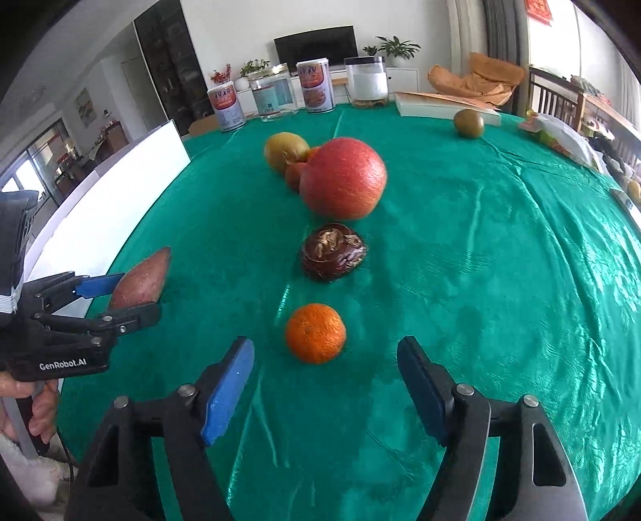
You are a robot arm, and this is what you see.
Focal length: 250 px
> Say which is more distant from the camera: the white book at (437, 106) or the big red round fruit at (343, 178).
The white book.
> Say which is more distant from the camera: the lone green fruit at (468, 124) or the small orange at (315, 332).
The lone green fruit.
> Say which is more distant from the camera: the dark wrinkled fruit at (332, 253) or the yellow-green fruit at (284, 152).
The yellow-green fruit.
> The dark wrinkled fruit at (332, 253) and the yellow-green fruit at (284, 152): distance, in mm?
About 151 millimeters.
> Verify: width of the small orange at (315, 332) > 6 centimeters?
No.
